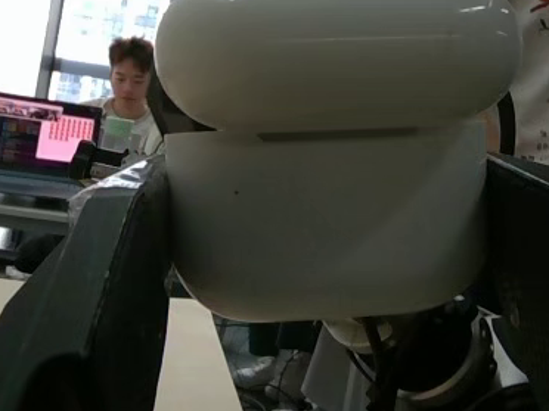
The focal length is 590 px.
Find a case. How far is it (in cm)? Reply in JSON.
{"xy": [328, 161], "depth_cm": 8.9}
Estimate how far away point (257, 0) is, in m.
0.081
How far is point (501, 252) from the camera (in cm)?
8.8
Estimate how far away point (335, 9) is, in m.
0.080
